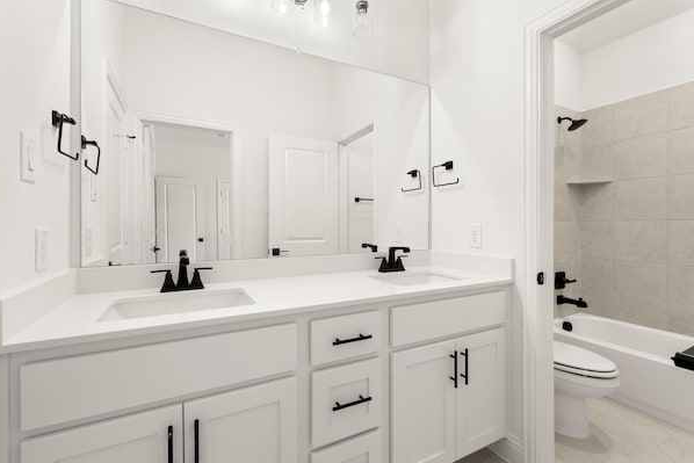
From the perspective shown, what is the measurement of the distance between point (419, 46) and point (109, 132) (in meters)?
1.74

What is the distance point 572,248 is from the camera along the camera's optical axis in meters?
2.70

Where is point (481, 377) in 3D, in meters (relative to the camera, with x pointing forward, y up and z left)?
(1.45, -0.65, -0.59)

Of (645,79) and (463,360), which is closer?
(463,360)

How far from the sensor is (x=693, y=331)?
7.08 ft

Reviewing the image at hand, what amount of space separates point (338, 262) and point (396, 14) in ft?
4.93

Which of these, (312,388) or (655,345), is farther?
(655,345)

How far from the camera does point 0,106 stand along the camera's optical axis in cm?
70

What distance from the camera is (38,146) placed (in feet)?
2.94

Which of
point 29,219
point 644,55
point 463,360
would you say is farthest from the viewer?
point 644,55

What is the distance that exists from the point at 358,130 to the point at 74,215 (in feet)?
4.49

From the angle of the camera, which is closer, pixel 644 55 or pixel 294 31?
pixel 294 31

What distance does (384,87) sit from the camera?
191cm

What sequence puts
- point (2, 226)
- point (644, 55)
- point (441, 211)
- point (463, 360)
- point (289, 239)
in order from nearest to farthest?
point (2, 226) < point (463, 360) < point (289, 239) < point (441, 211) < point (644, 55)

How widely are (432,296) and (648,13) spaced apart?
258 centimetres

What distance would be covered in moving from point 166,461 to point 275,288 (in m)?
0.63

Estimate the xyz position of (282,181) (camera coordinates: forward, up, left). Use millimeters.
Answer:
(1632, 255, 330)

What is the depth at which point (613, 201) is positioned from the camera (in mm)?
2559

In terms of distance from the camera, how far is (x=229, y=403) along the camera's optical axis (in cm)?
90

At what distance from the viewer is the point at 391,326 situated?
47.5 inches

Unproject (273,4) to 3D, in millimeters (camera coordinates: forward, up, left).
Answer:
(1496, 1072, 349)

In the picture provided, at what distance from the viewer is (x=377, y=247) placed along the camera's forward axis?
1.89 m

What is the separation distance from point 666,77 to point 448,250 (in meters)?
2.08
